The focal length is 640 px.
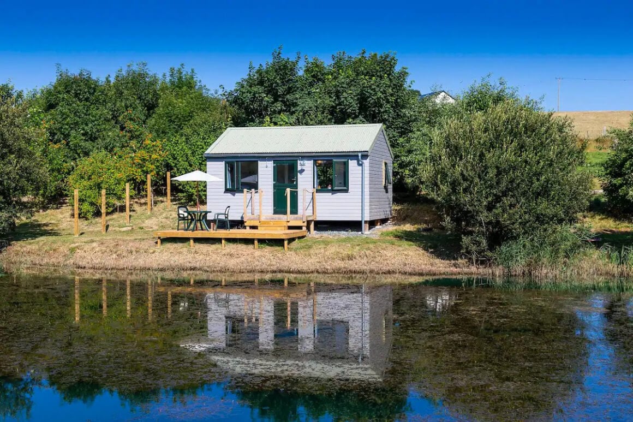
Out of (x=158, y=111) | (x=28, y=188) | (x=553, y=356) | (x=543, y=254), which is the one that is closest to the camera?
(x=553, y=356)

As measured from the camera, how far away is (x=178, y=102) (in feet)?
144

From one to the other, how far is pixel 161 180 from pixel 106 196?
147 inches

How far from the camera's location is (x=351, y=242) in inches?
812

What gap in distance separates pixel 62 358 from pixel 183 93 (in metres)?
43.2

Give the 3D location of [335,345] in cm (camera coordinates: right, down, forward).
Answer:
(32, 222, 1056)

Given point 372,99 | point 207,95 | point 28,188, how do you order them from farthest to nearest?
point 207,95, point 372,99, point 28,188

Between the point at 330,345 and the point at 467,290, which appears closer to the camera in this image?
the point at 330,345

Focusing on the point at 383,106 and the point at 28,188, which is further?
the point at 383,106

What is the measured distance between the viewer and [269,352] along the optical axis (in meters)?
10.1

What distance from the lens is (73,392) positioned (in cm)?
830

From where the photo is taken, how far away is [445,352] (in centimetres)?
1006

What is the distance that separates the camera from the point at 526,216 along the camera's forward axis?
17.8 m

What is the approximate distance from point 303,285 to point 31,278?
7.80 m

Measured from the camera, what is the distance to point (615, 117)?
189 ft

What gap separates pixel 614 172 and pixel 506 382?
14.7 m

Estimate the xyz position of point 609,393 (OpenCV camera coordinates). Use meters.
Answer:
(3.72, 2.32, 8.12)

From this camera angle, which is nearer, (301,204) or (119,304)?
(119,304)

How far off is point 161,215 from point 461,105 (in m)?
13.9

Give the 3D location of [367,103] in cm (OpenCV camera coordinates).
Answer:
(234, -492, 2930)

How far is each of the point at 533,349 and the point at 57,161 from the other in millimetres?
25016

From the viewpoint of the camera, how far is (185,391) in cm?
827

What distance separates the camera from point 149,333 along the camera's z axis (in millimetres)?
11391
